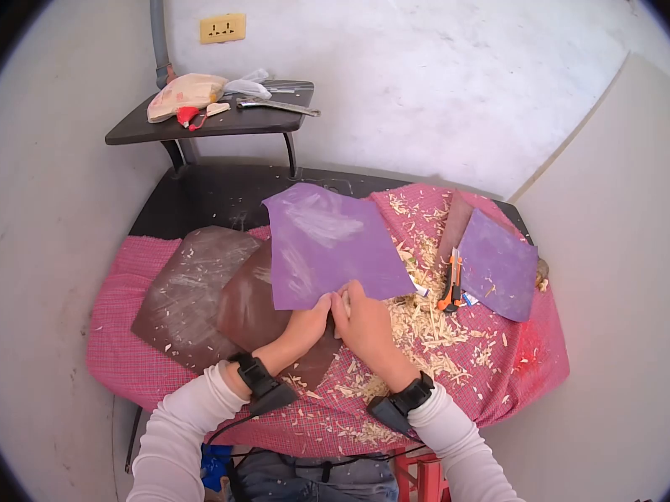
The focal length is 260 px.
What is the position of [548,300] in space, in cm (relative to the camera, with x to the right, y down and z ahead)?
(55.4, 12.1, 48.9)

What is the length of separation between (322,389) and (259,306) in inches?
6.51

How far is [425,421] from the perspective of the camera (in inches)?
11.05

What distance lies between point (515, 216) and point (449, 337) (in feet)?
1.685

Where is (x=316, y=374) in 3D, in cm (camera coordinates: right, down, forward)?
(-2.9, 18.6, 35.8)

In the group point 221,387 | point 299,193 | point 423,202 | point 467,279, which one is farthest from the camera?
point 423,202

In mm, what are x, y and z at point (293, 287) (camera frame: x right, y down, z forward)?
(-55, 47, 333)

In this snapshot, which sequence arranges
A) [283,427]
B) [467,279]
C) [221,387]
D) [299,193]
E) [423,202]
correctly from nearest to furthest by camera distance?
[221,387]
[283,427]
[299,193]
[467,279]
[423,202]

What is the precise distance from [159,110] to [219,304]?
1.138 ft

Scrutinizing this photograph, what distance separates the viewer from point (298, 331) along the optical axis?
1.074 ft

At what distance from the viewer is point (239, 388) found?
284mm

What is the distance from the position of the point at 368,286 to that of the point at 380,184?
0.329 metres

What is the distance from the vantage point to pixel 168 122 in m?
0.322

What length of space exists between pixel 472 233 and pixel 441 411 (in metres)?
0.433

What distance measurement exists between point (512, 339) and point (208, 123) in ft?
2.173

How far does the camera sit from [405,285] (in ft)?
1.485

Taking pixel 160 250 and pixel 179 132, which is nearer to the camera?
pixel 179 132

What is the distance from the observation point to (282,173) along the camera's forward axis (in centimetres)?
61.7

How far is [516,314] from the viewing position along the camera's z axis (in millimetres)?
436

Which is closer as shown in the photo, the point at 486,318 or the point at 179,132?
the point at 179,132

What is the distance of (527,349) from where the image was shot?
1.347 feet

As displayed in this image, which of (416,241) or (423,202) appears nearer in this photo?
(416,241)

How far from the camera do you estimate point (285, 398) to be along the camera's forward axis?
1.016 ft
